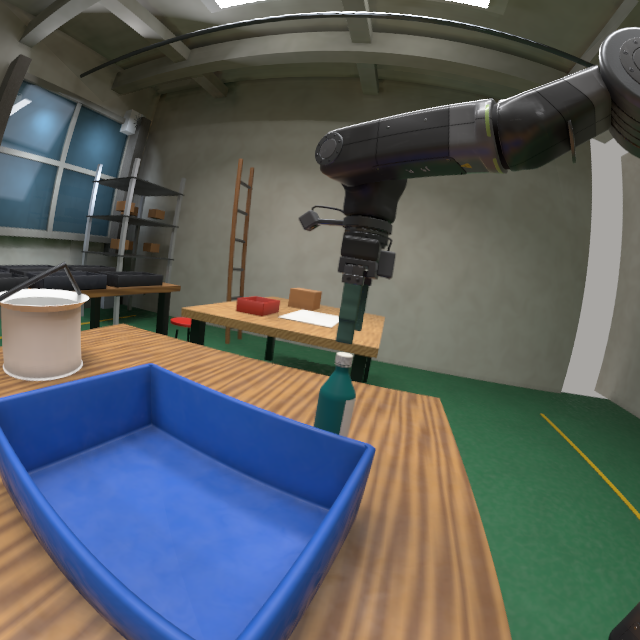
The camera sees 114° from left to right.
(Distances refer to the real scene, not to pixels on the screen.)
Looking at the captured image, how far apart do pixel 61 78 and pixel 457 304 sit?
6.991 metres

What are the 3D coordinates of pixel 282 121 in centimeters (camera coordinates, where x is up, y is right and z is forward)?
(321.8, -60.8, 452.9)

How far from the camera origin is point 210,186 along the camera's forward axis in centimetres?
491.9

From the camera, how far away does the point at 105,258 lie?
4980 millimetres

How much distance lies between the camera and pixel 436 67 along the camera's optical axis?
9.585ft

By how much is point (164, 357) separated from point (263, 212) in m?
4.178

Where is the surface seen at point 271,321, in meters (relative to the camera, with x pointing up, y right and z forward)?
(-0.010, -0.325, 2.148)

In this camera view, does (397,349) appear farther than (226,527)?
Yes

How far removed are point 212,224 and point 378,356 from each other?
11.128ft

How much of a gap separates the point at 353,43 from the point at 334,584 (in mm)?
4570

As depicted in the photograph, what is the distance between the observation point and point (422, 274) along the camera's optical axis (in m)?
4.362

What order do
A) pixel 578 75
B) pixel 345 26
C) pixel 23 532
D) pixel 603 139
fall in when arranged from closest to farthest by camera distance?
pixel 578 75
pixel 23 532
pixel 345 26
pixel 603 139

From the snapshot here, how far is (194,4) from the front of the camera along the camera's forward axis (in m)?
2.469

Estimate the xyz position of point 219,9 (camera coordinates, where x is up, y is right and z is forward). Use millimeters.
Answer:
(3790, -1227, 2494)

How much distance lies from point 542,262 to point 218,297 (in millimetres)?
5099

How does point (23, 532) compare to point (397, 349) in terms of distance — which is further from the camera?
point (397, 349)

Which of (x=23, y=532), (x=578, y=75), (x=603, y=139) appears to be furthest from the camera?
(x=603, y=139)

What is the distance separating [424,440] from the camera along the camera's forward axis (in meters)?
0.729

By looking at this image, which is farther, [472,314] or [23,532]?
[472,314]

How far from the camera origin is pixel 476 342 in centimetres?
428.8

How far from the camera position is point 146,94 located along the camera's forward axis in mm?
4608

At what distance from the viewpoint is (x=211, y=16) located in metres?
2.761

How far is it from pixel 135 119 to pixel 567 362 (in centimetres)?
840.9
